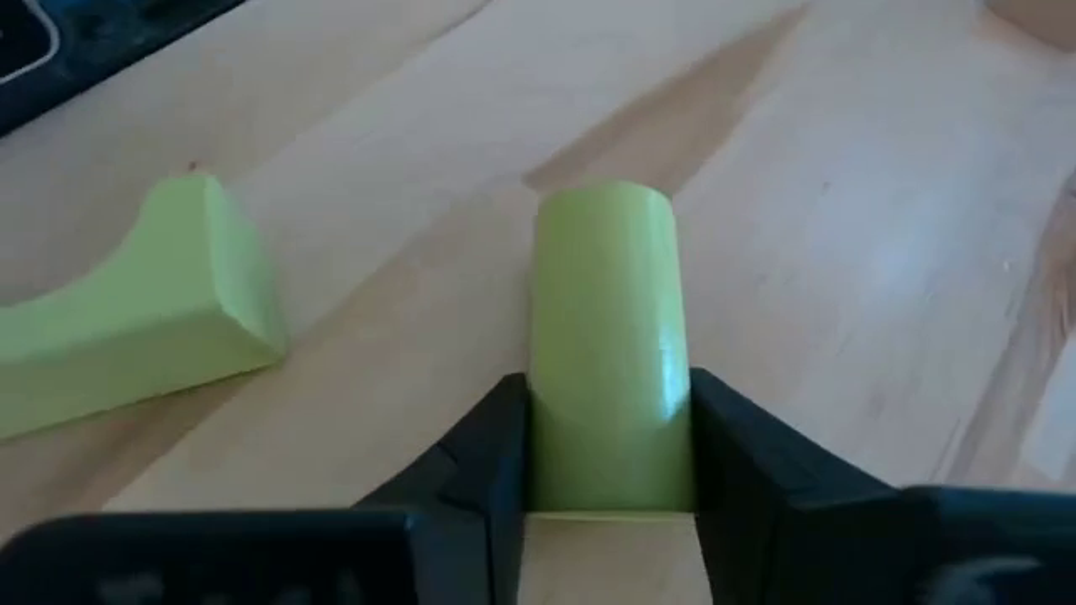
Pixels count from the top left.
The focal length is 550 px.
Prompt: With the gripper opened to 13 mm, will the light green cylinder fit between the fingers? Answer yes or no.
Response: no

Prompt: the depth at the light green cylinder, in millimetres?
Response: 90

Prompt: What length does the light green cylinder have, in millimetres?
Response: 57

